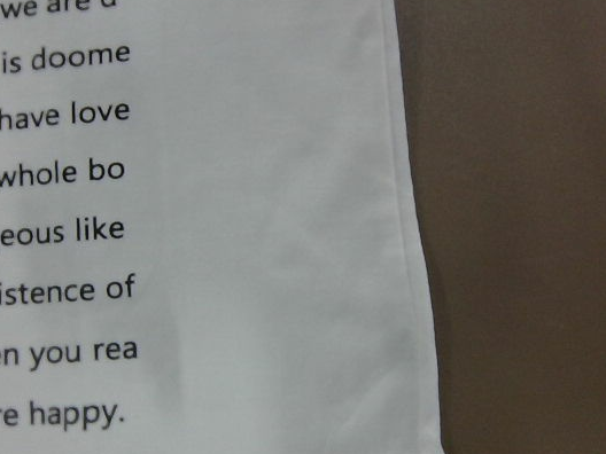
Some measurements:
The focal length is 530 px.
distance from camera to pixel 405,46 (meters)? 0.196
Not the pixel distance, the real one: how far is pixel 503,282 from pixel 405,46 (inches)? 3.7
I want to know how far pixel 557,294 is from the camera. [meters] 0.186
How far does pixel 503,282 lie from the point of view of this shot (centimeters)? 18.7
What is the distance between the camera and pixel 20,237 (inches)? 7.9
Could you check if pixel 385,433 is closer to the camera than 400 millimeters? yes
